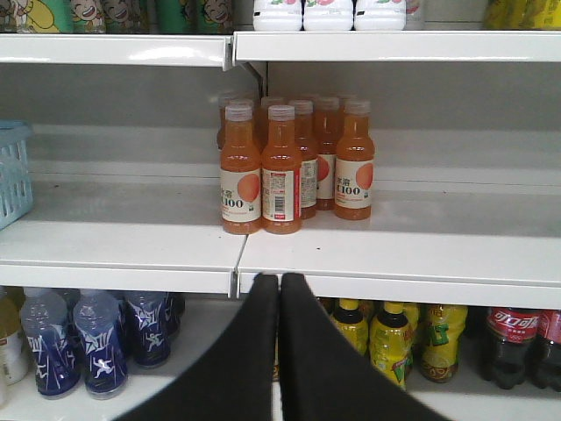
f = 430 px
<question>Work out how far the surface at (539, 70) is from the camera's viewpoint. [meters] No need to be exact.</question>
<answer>0.78 m</answer>
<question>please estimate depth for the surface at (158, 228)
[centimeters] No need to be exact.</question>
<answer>71 cm</answer>
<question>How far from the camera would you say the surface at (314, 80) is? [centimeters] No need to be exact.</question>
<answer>83 cm</answer>
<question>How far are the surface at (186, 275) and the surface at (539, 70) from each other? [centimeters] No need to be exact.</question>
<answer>71 cm</answer>
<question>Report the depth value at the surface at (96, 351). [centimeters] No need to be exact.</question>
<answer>73 cm</answer>
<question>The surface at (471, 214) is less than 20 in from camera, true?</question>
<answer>No</answer>
